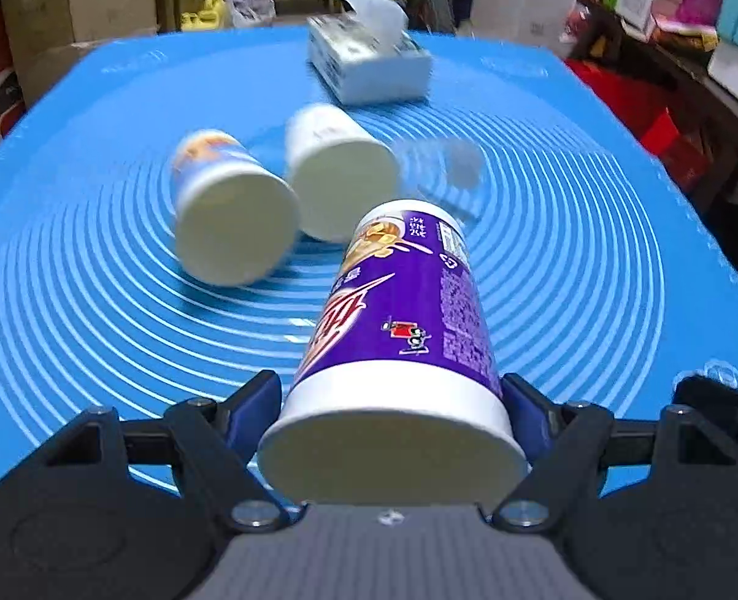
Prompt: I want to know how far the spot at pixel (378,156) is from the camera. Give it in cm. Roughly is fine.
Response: 24 centimetres

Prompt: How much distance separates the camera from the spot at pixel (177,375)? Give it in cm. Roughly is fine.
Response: 21 centimetres

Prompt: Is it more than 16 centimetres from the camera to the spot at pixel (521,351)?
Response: Yes

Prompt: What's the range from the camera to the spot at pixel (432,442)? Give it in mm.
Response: 101 millimetres

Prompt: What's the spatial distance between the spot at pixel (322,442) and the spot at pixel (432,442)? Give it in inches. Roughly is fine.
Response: 1 inch

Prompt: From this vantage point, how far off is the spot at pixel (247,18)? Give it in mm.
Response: 1483 millimetres

